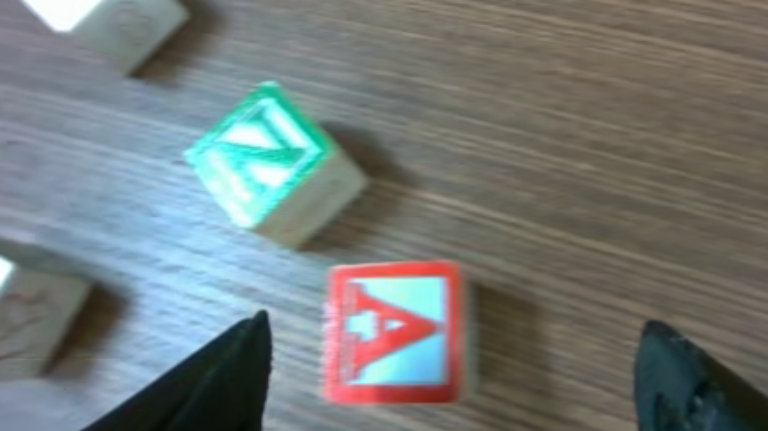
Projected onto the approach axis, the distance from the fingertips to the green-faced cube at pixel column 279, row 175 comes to 5cm.
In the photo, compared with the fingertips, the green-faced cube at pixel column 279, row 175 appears higher.
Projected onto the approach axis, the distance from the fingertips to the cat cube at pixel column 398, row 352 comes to 2cm.
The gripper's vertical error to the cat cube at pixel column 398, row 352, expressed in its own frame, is 2cm down.
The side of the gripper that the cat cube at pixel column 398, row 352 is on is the left.
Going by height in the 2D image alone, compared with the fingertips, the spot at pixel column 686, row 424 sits lower.
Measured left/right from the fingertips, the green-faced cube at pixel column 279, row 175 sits 4cm left.
